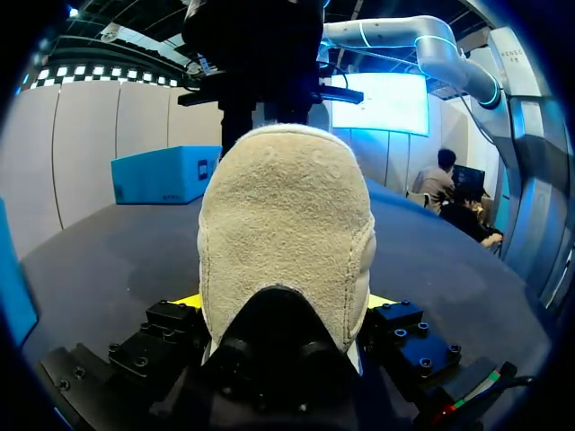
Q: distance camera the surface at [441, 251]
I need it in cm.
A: It's roughly 21.6 cm from the lens.
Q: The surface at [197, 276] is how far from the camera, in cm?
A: The camera is 17.2 cm from the surface at [197, 276].
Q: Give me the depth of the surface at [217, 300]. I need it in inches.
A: Roughly 2.8 in from the viewpoint.
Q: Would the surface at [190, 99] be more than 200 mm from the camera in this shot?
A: No.
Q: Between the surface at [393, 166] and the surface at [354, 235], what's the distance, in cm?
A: 232.8 cm
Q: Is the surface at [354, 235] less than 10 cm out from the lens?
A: Yes.
